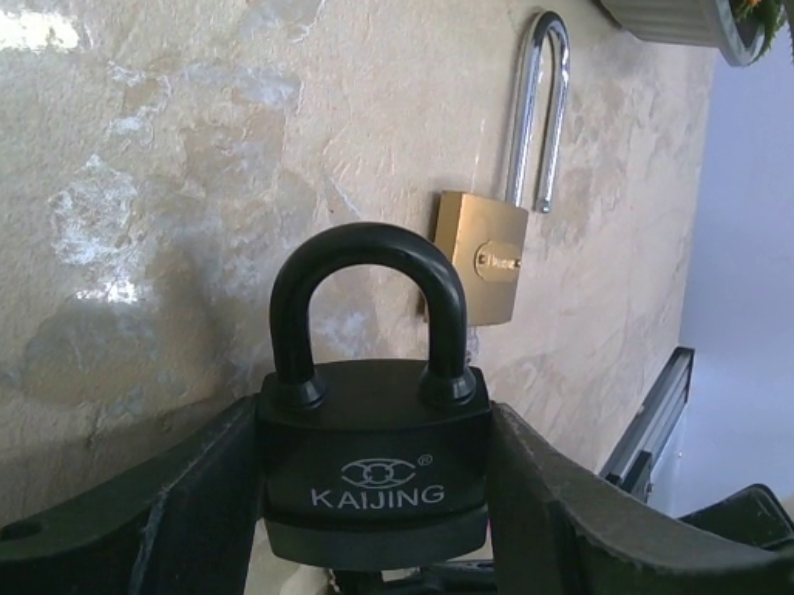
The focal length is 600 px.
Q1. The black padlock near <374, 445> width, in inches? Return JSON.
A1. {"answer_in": 2.0}

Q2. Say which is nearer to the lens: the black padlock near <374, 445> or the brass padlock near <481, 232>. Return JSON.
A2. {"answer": "black padlock"}

